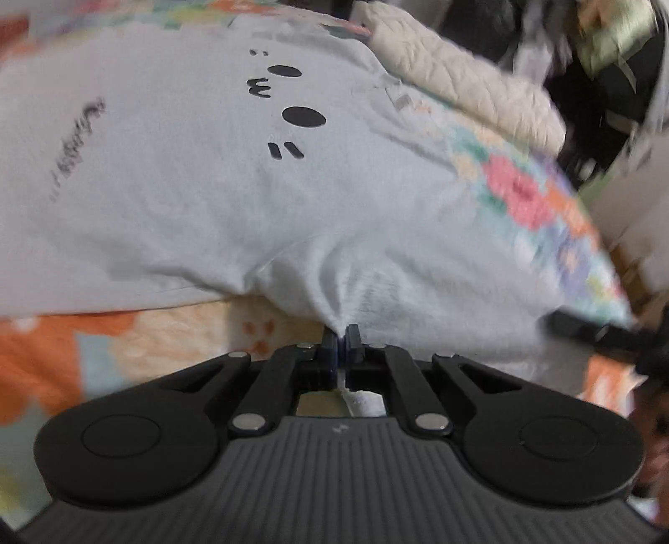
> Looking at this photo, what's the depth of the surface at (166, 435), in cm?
5.1 centimeters
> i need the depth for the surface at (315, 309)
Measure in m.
0.162 meters
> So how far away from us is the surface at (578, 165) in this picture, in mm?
1369 millimeters
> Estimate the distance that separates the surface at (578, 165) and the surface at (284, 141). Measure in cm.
187.4 centimeters
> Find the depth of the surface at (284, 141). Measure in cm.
27.4 centimeters
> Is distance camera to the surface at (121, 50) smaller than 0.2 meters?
nope
